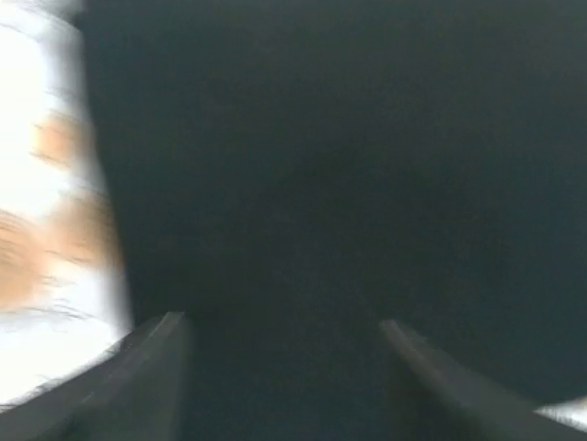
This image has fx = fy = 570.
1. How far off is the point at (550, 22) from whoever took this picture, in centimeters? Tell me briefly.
Looking through the camera, the point at (550, 22) is about 30.3 cm away.
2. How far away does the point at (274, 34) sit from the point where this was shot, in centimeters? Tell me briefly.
In this image, the depth of the point at (274, 34) is roughly 24.7 cm.
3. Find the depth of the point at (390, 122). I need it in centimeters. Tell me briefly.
In this image, the depth of the point at (390, 122) is roughly 26.7 cm.
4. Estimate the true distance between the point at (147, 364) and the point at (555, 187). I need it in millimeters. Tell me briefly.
From the point at (147, 364) to the point at (555, 187) it is 258 mm.
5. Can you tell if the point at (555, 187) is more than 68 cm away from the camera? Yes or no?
No
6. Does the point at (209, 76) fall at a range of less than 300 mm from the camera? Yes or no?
Yes
